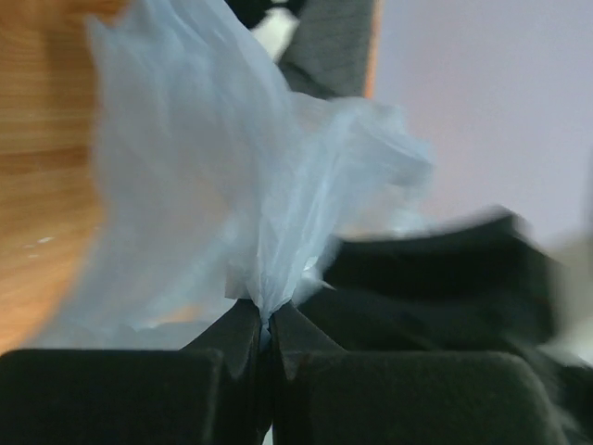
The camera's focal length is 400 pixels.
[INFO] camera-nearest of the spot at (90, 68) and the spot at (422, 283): the spot at (422, 283)
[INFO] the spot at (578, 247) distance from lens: 18.0 cm
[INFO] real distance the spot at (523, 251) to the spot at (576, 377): 6.5 cm
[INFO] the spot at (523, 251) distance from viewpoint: 18.5 cm
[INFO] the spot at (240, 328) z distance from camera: 8.9 cm
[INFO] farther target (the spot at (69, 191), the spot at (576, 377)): the spot at (69, 191)
